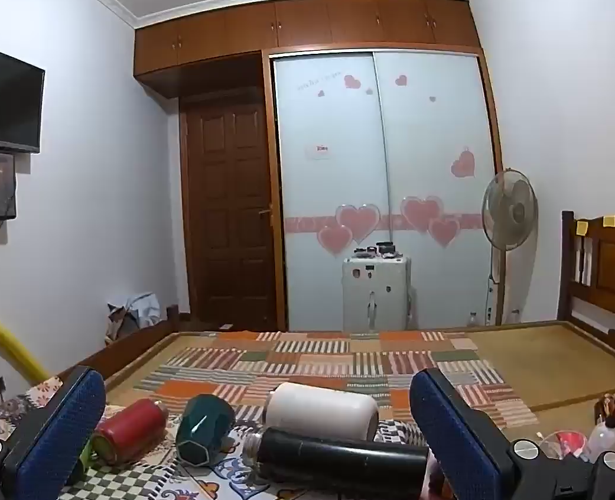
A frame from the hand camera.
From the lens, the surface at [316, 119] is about 2303mm away.
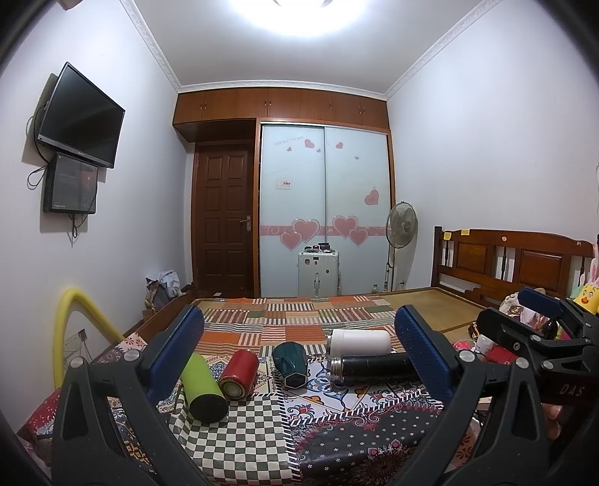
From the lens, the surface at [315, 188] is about 2370mm away.
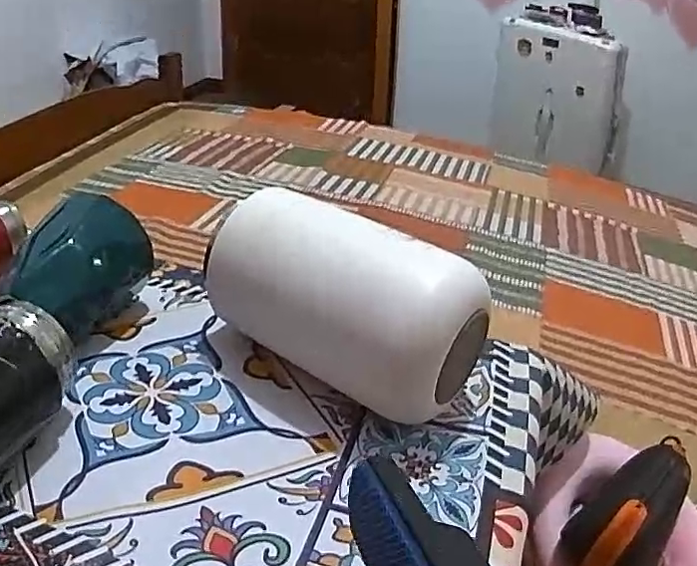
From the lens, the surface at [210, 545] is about 224mm away.
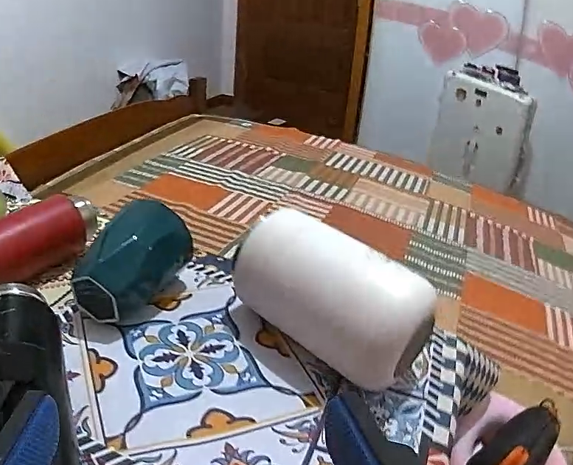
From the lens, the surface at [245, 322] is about 348mm away.
